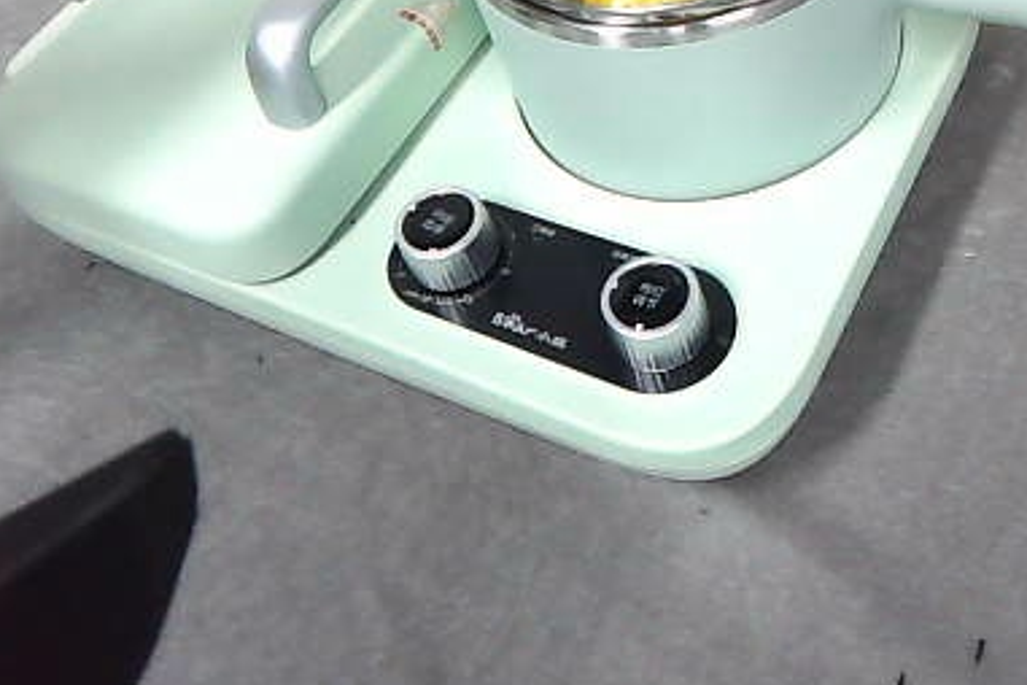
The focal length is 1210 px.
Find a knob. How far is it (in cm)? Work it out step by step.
Pixel: (448, 241)
Edge pixels: (425, 194), (470, 284)
Size in pixels = sqrt((470 - 425)^2 + (284 - 194)^2) = 101 px
Physical size ≈ 3.7 cm
Depth = focal length * physical size / size in pixels = 1210 * 3.7 / 101 = 44.3 cm
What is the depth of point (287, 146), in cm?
44.8
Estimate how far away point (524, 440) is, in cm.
45.2
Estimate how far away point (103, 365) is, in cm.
51.2
